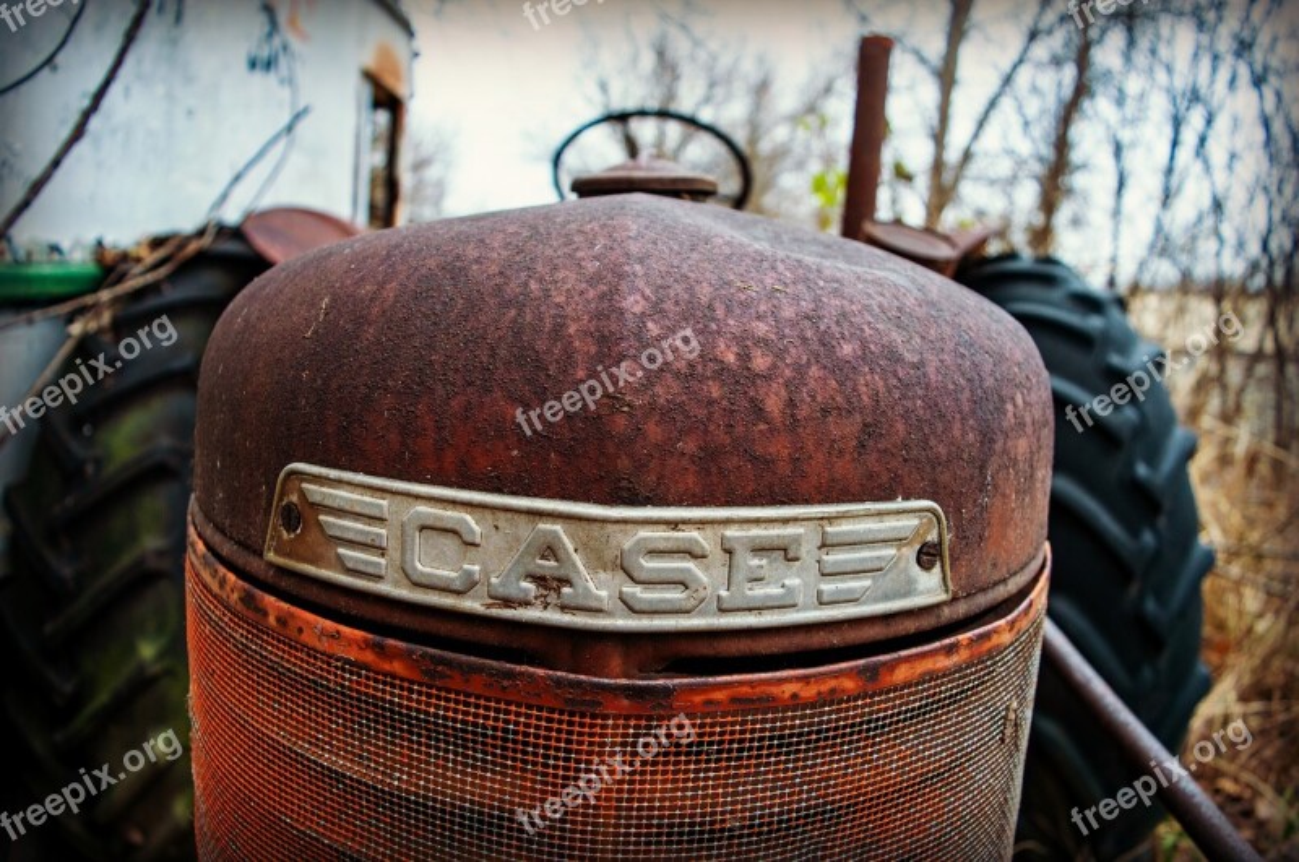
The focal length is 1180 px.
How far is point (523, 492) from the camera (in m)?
1.396
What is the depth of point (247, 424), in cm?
157.3
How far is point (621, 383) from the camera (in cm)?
139.6
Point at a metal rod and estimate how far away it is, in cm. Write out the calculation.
Location: (867, 133)
Edges: (856, 237), (877, 36)
Size in the image = sqrt((877 - 856)^2 + (237 - 36)^2) = 202 px
True size ≈ 43.0 cm
Distance from the camera = focal length * true size / size in the image = 1180 * 43.0 / 202 = 251.2 cm
